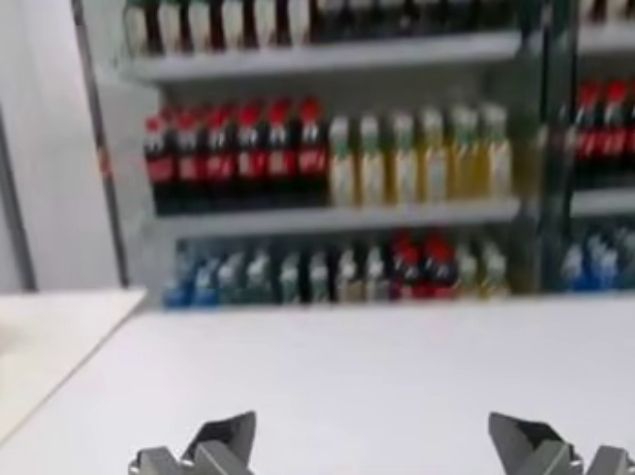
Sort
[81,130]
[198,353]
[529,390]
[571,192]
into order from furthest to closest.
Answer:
[81,130] > [571,192] > [198,353] > [529,390]

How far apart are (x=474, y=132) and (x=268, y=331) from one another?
952 mm

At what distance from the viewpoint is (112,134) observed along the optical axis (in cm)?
137.5

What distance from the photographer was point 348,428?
425mm

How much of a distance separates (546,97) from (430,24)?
0.310 metres

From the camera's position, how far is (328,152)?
4.642 feet

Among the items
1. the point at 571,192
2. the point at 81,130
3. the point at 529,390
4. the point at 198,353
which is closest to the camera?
the point at 529,390

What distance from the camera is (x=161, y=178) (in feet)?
4.710

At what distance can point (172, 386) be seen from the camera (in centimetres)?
50.5

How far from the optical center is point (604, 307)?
0.591 metres

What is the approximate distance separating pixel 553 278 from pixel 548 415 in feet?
3.261

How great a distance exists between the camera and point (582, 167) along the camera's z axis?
139.0cm

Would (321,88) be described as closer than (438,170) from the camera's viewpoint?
No

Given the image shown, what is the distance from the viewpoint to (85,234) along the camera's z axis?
7.055 feet

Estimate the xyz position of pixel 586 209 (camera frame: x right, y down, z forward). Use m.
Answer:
(0.610, -0.064, 1.358)

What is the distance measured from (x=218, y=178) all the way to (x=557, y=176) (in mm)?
751

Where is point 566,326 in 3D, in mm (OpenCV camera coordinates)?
(235, 84, 557)

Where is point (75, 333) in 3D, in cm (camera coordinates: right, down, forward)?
(-25.2, 10.1, 63.0)

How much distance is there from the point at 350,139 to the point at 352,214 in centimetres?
17.9

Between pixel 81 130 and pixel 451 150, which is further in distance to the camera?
pixel 81 130

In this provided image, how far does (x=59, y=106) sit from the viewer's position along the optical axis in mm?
2061

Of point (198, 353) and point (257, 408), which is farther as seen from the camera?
point (198, 353)

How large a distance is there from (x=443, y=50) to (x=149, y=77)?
2.133 ft
